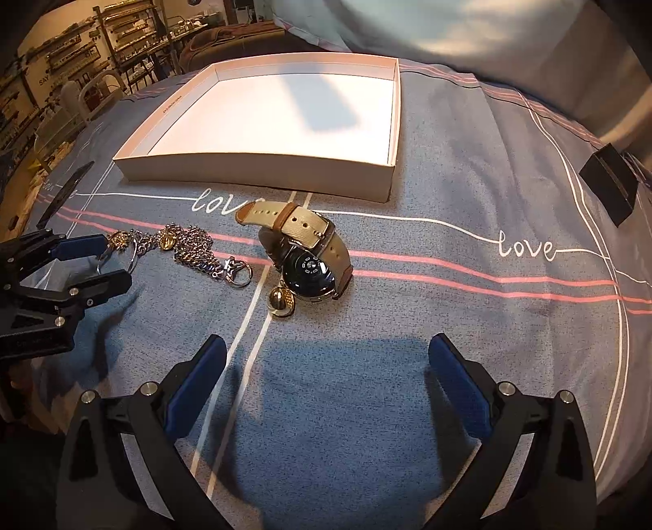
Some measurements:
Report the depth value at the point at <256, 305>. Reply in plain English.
From where the picture was taken, the point at <256, 305> is about 5.9 inches away.
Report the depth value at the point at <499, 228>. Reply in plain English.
From where the picture was taken, the point at <499, 228> is about 6.5 inches away.
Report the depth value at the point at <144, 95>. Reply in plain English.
From where the picture was taken, the point at <144, 95> is about 14.5 inches away.
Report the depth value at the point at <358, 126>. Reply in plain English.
From where the picture was taken, the point at <358, 126> is about 8.7 inches away.
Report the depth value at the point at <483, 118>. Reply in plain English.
From where the picture was taken, the point at <483, 118> is about 8.8 inches away.
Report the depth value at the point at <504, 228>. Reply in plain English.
From where the picture was taken, the point at <504, 228> is about 6.4 inches away.
